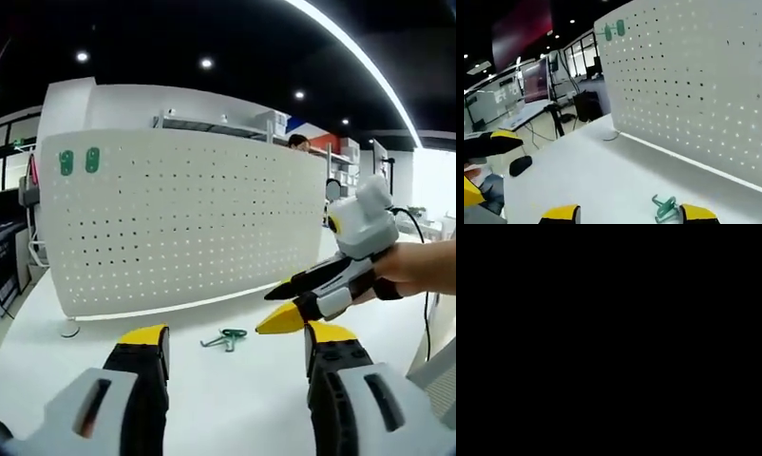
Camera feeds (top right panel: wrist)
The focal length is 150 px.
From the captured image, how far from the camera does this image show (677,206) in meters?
0.19

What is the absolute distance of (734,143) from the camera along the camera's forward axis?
18.9 centimetres

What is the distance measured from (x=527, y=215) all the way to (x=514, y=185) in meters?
0.15

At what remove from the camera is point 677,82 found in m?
0.26

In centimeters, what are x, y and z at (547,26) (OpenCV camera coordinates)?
(-27.0, -35.8, 48.6)

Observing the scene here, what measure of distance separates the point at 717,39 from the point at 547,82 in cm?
69.9

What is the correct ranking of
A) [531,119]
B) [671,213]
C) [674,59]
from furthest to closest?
[531,119] → [674,59] → [671,213]

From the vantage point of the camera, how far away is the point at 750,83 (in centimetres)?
14.3

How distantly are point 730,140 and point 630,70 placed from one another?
26.4 cm

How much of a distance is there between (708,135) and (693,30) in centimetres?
19.2

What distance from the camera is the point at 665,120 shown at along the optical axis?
31.2 centimetres

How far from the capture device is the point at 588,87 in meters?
2.81

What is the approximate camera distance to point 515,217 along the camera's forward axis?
0.715 ft

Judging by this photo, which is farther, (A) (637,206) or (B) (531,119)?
(B) (531,119)

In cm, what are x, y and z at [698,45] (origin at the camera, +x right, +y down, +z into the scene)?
(13.3, -11.7, 19.5)

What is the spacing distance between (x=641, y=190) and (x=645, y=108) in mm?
189

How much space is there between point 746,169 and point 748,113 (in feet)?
0.37

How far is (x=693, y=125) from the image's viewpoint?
0.26 meters

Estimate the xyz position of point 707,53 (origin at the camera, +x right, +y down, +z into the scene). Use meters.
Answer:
(0.145, -0.102, 0.188)

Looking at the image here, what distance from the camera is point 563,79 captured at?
4547 mm

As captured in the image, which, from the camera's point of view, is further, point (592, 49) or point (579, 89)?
point (592, 49)

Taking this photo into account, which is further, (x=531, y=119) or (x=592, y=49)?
(x=592, y=49)

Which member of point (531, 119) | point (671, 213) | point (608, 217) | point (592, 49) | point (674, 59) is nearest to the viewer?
point (671, 213)
